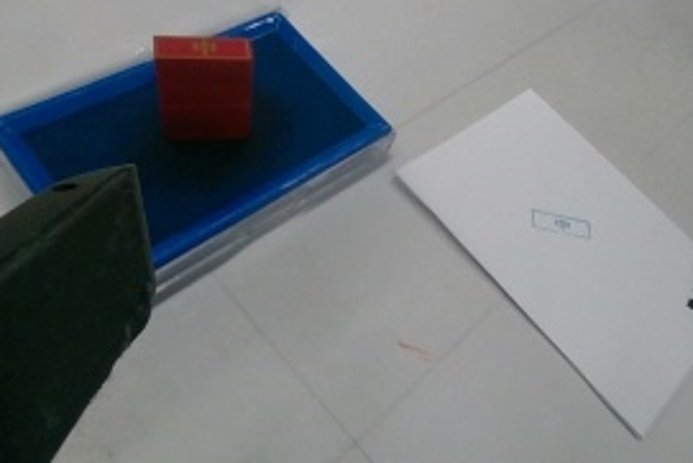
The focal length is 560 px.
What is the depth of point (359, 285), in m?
0.221
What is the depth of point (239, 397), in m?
0.190
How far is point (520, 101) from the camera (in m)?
0.296
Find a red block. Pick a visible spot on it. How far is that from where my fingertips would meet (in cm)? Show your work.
Where the fingertips would meet: pixel (410, 214), depth ≈ 10.8 cm
Red block: pixel (203, 65), depth ≈ 19.0 cm
Forward = object depth - fingertip depth = 19.0 - 10.8 = 8.2 cm
Right of the fingertips ≈ -6.8 cm
Down from the fingertips ≈ -5.5 cm
Distance = sqrt(forward^2 + right^2 + down^2) = sqrt(8.2^2 + (-6.8)^2 + (-5.5)^2) = 12.0 cm
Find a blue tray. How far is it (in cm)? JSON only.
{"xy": [210, 180], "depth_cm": 21.2}
